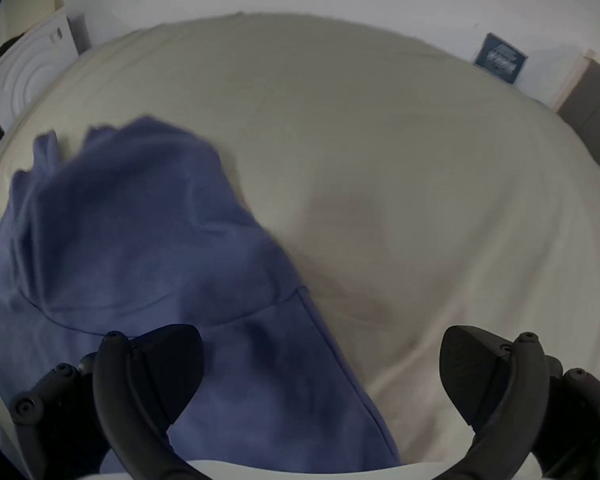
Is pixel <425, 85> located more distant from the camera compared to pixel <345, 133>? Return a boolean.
true
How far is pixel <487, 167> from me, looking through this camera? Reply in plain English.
It's 5.0in away.
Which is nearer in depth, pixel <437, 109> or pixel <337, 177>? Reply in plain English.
Pixel <337, 177> is closer.
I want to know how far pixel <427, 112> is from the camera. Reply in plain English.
5.7in from the camera.
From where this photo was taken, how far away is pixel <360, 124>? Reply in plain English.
5.3in from the camera.
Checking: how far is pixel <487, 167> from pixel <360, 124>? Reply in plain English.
My estimate is 4.2in.
